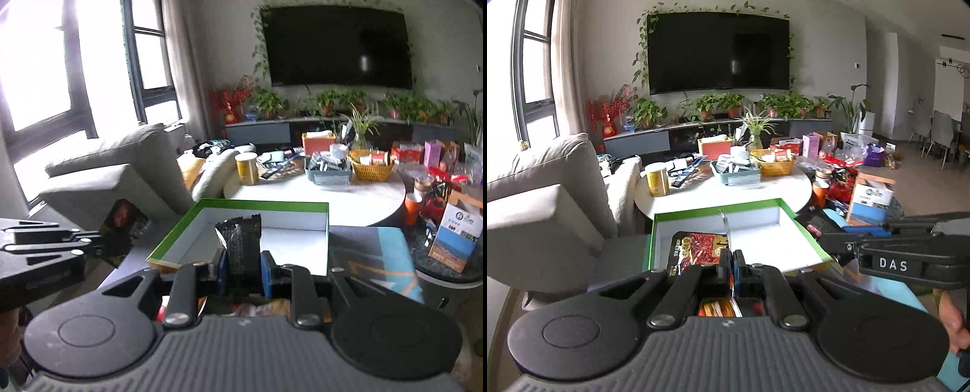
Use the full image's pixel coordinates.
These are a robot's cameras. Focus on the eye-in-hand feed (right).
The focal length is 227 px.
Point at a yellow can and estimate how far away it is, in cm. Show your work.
Position in the image: (657, 182)
Edges: (654, 163), (661, 196)
Span in pixels = sqrt((661 - 654)^2 + (196 - 163)^2) = 34 px
Physical span ≈ 13.0 cm
Distance from the camera = focal length * physical span / span in pixels = 227 * 13.0 / 34 = 86.8 cm
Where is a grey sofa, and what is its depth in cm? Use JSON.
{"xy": [548, 186], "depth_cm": 33.4}
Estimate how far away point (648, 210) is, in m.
0.780
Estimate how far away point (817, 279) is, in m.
0.088
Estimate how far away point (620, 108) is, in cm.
195.5
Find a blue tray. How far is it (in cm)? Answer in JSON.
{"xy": [737, 176], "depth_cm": 88.7}
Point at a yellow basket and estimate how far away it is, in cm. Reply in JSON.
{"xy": [775, 164], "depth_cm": 96.5}
